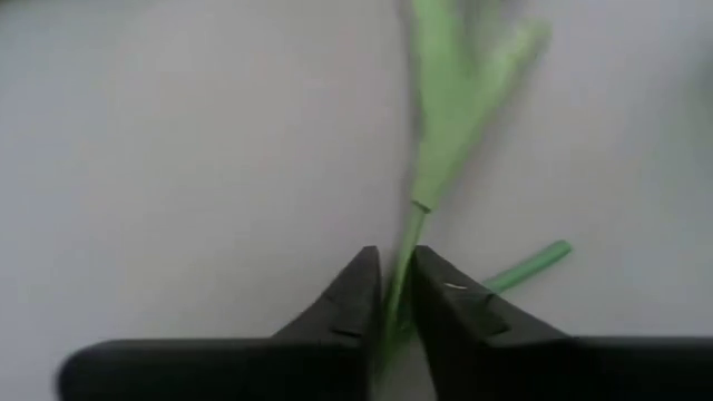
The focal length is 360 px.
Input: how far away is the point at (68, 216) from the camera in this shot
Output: about 11.7 centimetres
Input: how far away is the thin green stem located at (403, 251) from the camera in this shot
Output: about 10.9 centimetres
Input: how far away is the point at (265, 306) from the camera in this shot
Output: about 10.6 centimetres
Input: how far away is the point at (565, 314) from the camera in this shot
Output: about 10.2 centimetres
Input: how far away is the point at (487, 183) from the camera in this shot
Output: about 11.7 centimetres
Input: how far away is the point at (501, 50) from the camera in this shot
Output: about 13.3 centimetres
